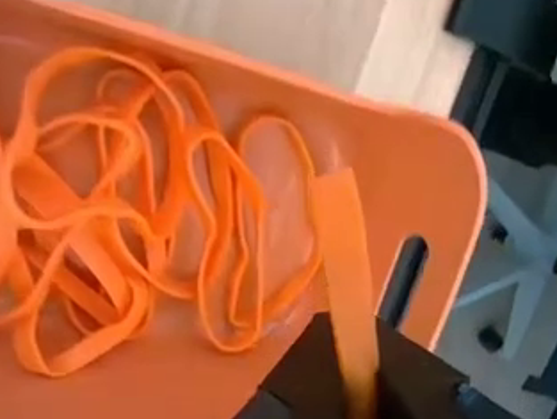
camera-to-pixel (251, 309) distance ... 193 millimeters
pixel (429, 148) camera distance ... 159 millimeters
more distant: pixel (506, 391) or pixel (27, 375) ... pixel (506, 391)
